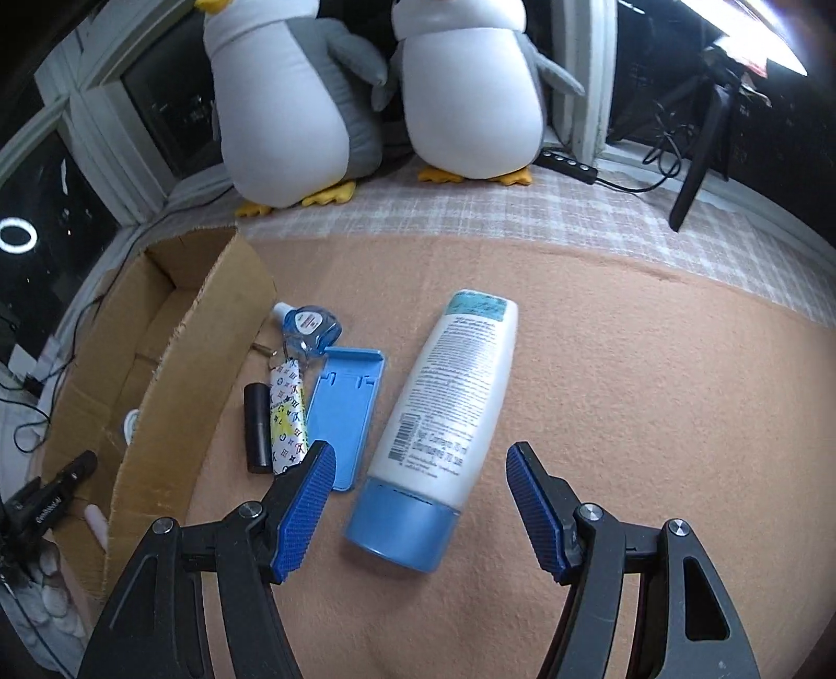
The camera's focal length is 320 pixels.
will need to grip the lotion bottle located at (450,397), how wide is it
1.8 inches
